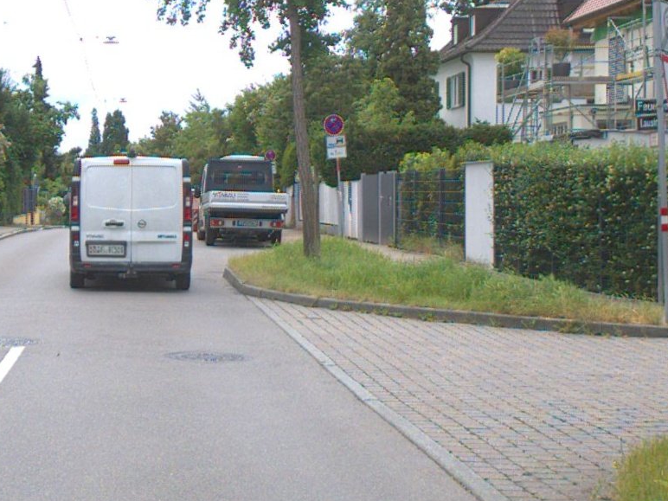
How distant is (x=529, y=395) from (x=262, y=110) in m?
47.3

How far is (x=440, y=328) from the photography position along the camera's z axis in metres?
16.0

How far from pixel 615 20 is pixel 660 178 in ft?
101

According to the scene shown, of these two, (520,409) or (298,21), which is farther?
(298,21)

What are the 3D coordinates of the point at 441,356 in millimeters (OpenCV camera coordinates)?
(992, 942, 13330)

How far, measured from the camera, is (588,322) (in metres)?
16.6

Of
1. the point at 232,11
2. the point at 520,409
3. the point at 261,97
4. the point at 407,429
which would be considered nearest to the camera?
the point at 407,429

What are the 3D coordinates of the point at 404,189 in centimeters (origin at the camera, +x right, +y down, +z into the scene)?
(157, -131, 3177)

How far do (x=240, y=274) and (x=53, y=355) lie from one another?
31.7 ft

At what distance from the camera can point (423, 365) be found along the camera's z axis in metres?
12.5

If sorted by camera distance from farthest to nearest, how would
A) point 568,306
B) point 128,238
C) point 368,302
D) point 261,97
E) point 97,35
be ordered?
point 261,97, point 97,35, point 128,238, point 368,302, point 568,306

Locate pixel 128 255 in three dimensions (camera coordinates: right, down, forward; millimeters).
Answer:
(-2944, 72, 19935)

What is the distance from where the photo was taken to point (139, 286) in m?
21.0

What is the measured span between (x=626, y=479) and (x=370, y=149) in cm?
3416

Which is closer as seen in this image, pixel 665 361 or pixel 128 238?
pixel 665 361

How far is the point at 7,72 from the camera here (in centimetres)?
6422

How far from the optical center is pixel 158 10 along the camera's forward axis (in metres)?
22.3

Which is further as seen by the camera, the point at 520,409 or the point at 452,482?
the point at 520,409

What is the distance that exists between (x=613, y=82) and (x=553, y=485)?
128ft

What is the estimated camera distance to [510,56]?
166 ft

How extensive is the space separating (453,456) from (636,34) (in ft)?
133

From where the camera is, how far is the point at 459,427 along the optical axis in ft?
30.5

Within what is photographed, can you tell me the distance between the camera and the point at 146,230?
20.0 meters
